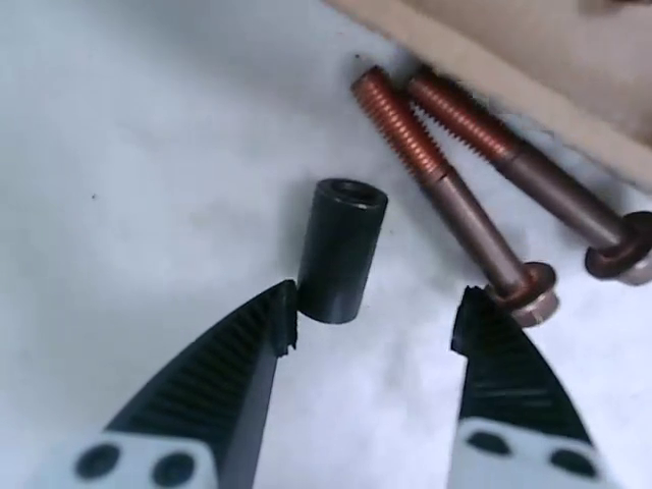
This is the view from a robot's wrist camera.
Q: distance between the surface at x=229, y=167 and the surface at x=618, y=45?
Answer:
From the surface at x=229, y=167 to the surface at x=618, y=45 it is 3.8 inches.
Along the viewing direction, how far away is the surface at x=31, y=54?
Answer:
The range from the camera to the surface at x=31, y=54 is 4.3 inches.
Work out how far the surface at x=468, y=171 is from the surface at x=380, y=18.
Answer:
Going straight from the surface at x=468, y=171 to the surface at x=380, y=18 covers 2.2 inches.
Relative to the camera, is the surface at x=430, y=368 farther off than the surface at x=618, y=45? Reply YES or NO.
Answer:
YES
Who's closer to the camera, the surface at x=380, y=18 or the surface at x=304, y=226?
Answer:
Measured from the camera, the closer of the surface at x=380, y=18 and the surface at x=304, y=226 is the surface at x=380, y=18.
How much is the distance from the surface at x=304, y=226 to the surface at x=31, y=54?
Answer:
The estimated distance from the surface at x=31, y=54 to the surface at x=304, y=226 is 3.1 inches.
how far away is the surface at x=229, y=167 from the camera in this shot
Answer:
Judging by eye, the surface at x=229, y=167 is 4.7 inches from the camera.
